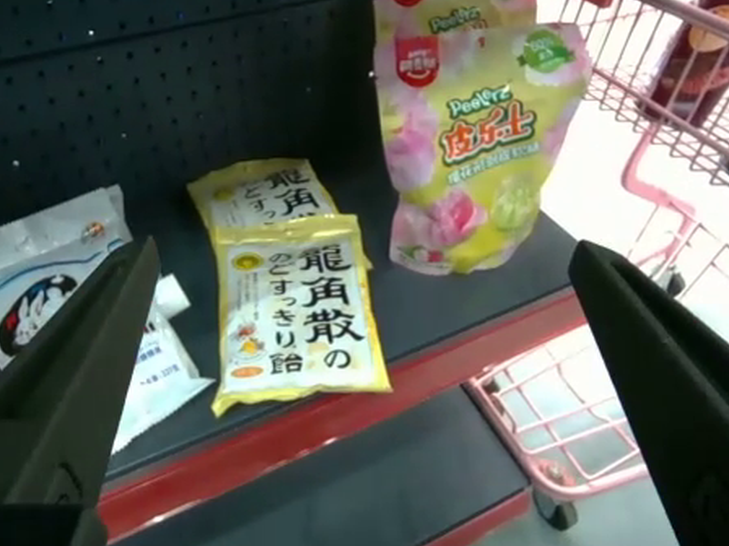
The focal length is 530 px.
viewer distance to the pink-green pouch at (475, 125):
17 in
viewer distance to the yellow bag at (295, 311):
17 in
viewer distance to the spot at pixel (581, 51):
17 in
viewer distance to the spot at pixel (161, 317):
16 in
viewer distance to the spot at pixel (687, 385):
4 in
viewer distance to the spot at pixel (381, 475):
31 in
